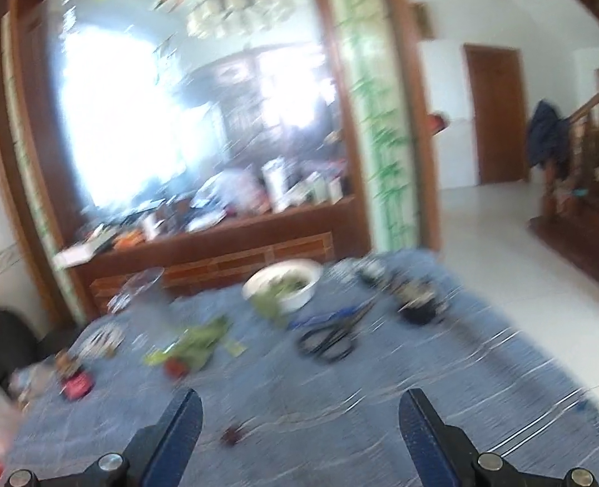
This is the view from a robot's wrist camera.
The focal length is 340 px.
- How far into the scene is the surface at 167,289, counting from the camera (cm)? Use a full sentence.
- The surface at 167,289 appears at a camera distance of 118.0 centimeters.
- Tell me which of the surface at 180,378 and the surface at 208,151 sits nearer to the lens. Use a full sentence.
- Between the surface at 180,378 and the surface at 208,151, the one more in the foreground is the surface at 180,378.
- So is the surface at 410,328 further from the camera than 20 centimeters, would you say?
- yes
- Please compare the surface at 461,267 and the surface at 216,247 and say which is nearer to the camera. Use a full sentence.
- In the comparison between the surface at 461,267 and the surface at 216,247, the closer to the camera is the surface at 216,247.
